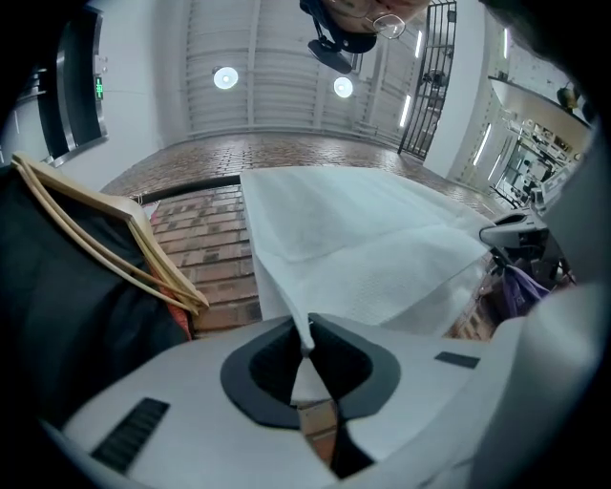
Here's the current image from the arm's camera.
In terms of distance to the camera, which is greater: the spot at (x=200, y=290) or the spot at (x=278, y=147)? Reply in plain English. The spot at (x=278, y=147), I'd say.
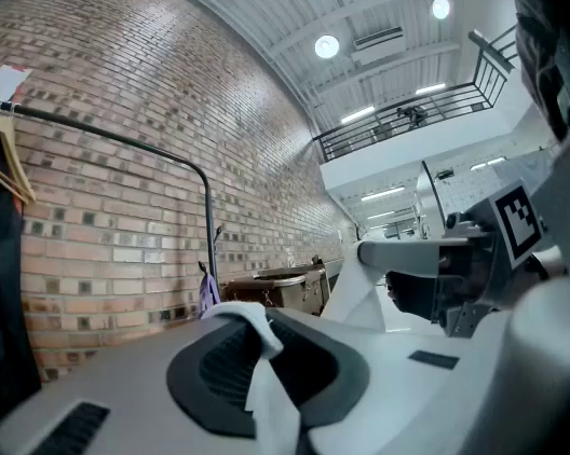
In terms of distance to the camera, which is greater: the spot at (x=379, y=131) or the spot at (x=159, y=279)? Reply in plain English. The spot at (x=379, y=131), I'd say.
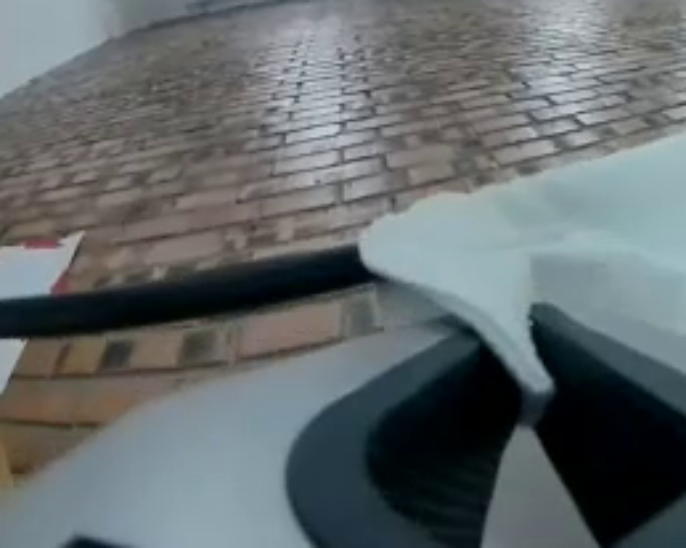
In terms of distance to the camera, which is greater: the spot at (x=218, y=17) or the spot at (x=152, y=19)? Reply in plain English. The spot at (x=152, y=19), I'd say.
